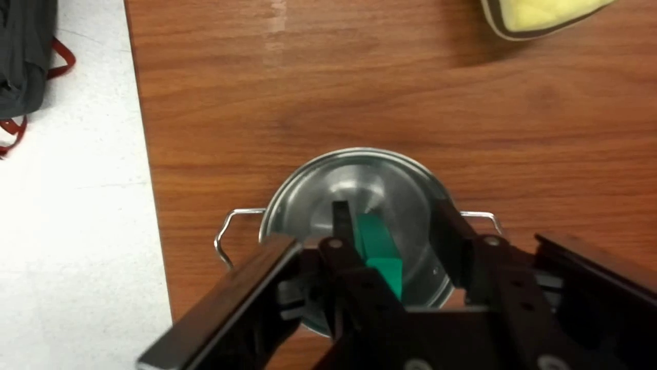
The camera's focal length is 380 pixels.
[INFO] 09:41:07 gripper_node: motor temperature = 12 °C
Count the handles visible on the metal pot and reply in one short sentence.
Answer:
The pot has two visible handles.
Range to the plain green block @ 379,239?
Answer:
168 millimeters
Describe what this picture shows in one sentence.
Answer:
A black gripper is over a shiny metal pot holding a green block on a brown wood-grain surface, with a yellow padded item at the top edge and dark fabric with red straps at the upper left.
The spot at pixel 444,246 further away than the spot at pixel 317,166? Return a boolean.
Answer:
false
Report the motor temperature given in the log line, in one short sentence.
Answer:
The motor temperature is 12 °C.
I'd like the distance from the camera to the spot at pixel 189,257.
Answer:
220 millimeters
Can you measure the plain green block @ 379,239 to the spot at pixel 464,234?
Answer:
43 millimeters
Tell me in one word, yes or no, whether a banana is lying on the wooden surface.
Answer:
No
